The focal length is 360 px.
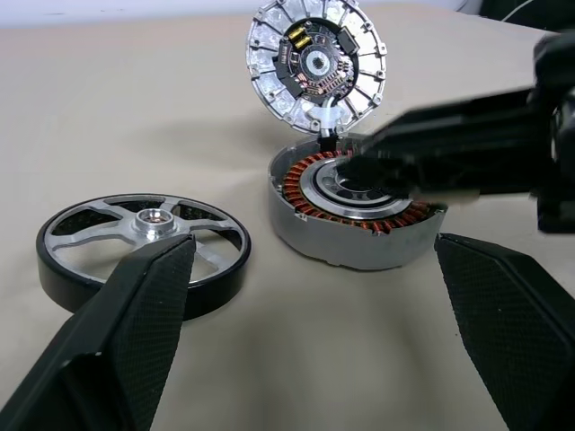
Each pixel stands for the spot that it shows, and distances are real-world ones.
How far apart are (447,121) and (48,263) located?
14.4 centimetres

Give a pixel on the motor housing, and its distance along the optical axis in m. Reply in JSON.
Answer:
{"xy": [360, 210], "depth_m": 0.168}

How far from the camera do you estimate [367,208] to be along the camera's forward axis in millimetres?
169

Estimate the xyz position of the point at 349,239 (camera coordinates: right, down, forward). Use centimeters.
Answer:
(2.7, 1.0, 16.0)

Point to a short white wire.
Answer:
(329, 105)

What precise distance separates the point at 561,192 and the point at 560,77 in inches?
1.33

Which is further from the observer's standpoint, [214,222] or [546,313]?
[214,222]

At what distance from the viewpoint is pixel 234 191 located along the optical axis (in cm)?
22.8

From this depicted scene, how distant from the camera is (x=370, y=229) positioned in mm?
160

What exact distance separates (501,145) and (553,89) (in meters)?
0.02

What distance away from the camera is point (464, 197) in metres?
0.12

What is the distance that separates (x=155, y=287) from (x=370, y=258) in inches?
4.46

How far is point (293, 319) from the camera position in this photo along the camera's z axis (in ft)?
0.49

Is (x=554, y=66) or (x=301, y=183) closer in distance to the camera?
(x=554, y=66)

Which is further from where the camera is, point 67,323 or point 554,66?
point 554,66

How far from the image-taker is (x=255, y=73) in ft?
0.68

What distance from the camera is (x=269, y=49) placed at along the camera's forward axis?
20.9cm

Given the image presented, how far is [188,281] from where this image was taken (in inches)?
3.81

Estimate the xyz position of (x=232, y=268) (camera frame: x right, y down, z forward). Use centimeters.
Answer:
(-2.3, 2.1, 14.5)
